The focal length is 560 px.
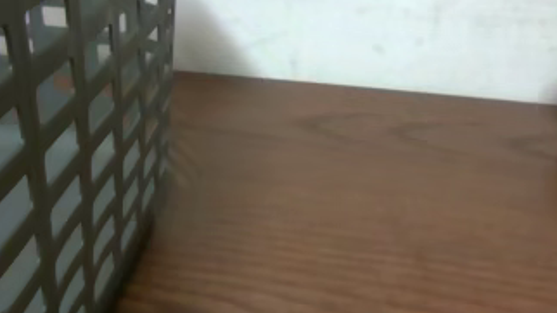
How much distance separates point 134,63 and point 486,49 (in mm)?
404

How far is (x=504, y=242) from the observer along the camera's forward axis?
388mm

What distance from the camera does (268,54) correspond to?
0.597 meters

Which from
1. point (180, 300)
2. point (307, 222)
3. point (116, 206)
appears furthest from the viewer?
point (307, 222)

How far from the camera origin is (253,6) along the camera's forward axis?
573mm

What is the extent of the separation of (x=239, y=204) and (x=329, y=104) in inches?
7.71

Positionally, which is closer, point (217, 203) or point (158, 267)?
point (158, 267)

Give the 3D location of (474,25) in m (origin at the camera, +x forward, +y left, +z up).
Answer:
(0.558, -0.199, 0.133)

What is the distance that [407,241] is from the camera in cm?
38.9

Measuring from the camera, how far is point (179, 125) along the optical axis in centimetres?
53.1

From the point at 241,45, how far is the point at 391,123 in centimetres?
17.8

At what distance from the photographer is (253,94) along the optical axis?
1.944ft

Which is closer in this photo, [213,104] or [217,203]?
[217,203]

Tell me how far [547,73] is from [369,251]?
333mm

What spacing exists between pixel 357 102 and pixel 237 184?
0.193m

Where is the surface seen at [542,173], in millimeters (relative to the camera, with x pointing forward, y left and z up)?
(472, -229, -15)

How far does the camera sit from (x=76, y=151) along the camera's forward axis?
22.2 cm

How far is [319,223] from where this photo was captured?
15.96 inches

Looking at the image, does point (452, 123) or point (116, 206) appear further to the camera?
point (452, 123)

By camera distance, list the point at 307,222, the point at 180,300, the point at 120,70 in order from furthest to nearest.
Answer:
the point at 307,222 > the point at 180,300 > the point at 120,70

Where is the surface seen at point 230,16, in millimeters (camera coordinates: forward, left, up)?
(582, 47, 142)

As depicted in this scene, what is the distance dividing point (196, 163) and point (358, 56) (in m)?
0.220

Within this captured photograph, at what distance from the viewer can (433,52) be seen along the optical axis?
57.7 centimetres
